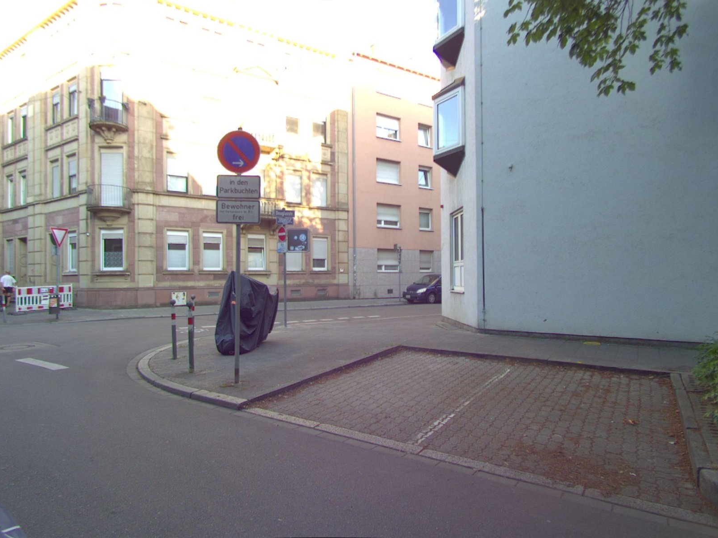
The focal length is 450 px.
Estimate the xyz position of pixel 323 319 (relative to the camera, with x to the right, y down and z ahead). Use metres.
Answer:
(-1.33, 1.82, 16.51)

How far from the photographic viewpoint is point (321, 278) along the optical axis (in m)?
25.1

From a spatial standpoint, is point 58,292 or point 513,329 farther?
point 58,292

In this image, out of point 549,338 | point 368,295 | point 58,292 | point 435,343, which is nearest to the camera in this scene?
point 435,343

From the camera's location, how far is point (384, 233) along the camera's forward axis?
27724 millimetres

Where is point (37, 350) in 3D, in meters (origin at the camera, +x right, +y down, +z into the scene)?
(-6.67, 1.64, 8.88)

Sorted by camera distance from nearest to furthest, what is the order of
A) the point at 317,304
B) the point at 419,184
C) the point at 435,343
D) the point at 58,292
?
1. the point at 435,343
2. the point at 58,292
3. the point at 317,304
4. the point at 419,184

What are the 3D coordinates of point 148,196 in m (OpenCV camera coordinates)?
(-9.47, -3.20, 19.56)

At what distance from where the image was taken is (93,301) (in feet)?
61.6

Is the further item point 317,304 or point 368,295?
point 368,295

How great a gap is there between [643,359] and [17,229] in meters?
28.1

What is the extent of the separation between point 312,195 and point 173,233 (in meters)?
7.95

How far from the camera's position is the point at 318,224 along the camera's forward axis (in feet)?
82.1

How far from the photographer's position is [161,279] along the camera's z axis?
785 inches

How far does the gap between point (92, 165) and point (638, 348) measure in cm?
2079

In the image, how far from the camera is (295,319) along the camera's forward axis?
53.3 ft

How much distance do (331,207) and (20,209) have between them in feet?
54.9

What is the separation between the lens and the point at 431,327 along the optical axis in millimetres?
12180

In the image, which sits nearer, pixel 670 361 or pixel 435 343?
pixel 670 361

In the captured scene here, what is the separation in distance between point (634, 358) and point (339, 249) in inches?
759

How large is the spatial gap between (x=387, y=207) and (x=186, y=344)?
20.2 m

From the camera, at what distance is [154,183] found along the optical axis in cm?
1978

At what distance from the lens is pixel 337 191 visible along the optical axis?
84.5 ft
